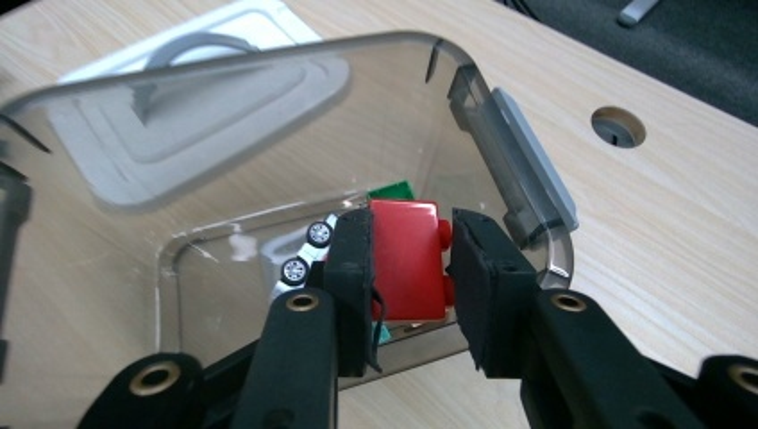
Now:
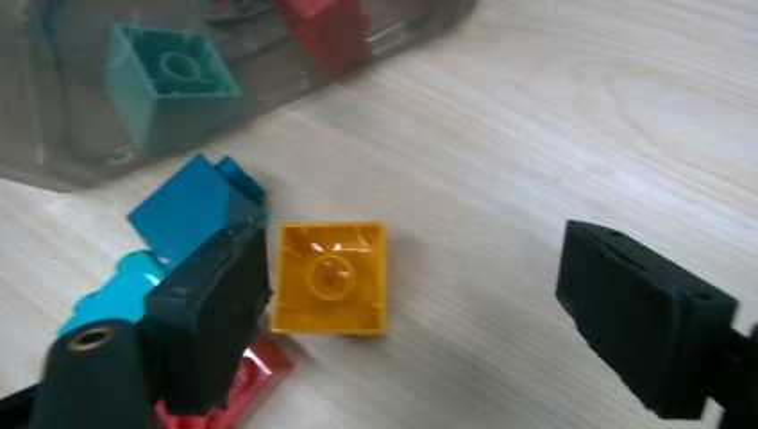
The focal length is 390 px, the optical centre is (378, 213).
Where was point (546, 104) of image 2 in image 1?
[479, 404]
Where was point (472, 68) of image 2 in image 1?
[440, 368]
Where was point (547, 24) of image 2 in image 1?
hidden
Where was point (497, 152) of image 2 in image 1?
out of view
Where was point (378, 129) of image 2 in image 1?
[378, 401]
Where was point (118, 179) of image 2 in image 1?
hidden
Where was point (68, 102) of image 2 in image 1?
[181, 334]
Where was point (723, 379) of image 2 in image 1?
on the gripper
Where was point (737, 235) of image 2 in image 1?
out of view
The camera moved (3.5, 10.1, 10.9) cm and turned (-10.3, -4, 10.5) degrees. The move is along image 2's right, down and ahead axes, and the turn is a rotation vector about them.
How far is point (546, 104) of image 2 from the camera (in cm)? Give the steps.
Match in image 1: (479, 404)
Lens distortion: small
Without the rotation = (479, 404) rotated by (10.3, 4, -10.5) degrees = (527, 304)
Shift in y = 304 - 104 = 200 px
Pixels from centre = 304 - 213 = 91 px
Depth = (focal length * move down - pixels from centre * move ahead) / shift = (390 * 10.1 - 91 * 10.9) / 200 = (3939 - 991.9) / 200 = 2947.1 / 200 = 14.7 cm
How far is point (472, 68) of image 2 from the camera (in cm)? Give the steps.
Match in image 1: (440, 368)
Lens distortion: small
Without the rotation = (440, 368) rotated by (10.3, 4, -10.5) degrees = (485, 278)
Shift in y = 278 - 68 = 210 px
Pixels from centre = 278 - 213 = 65 px
Depth = (focal length * move down - pixels from centre * move ahead) / shift = (390 * 10.1 - 65 * 10.9) / 210 = (3939 - 708.5) / 210 = 3230.5 / 210 = 15.4 cm
